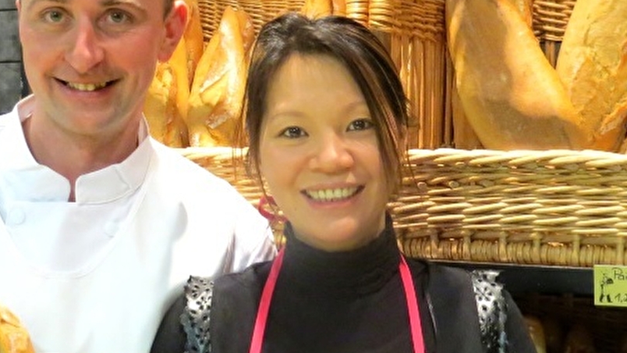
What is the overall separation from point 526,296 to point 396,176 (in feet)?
3.22

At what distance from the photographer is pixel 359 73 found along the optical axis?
3.68ft

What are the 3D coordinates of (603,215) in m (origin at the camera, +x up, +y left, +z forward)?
(-0.06, -0.42, 1.52)

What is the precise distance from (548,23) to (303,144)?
1019 mm

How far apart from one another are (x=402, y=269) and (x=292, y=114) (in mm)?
227

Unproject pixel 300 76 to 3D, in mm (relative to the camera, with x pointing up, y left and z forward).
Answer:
(108, 14, 1128)

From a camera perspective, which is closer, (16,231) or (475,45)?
(16,231)

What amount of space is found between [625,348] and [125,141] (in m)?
1.00

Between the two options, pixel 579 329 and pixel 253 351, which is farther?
pixel 579 329

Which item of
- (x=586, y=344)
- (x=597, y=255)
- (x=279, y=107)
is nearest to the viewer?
(x=279, y=107)

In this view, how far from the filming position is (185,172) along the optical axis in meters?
1.42

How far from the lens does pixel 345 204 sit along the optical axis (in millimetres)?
1125

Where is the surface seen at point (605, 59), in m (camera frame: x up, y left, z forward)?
(0.19, -0.48, 1.73)

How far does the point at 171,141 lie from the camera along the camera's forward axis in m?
1.98

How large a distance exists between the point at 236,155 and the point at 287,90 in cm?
62

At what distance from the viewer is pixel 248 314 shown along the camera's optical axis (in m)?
1.19

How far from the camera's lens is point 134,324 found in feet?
3.98

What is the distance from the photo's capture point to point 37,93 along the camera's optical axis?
1.26 metres

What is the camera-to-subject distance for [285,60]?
1.14 m

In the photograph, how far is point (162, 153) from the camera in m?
1.44

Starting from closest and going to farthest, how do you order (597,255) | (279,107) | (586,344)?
(279,107), (597,255), (586,344)

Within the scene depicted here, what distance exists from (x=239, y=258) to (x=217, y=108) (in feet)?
1.83

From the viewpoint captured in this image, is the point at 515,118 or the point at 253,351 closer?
the point at 253,351
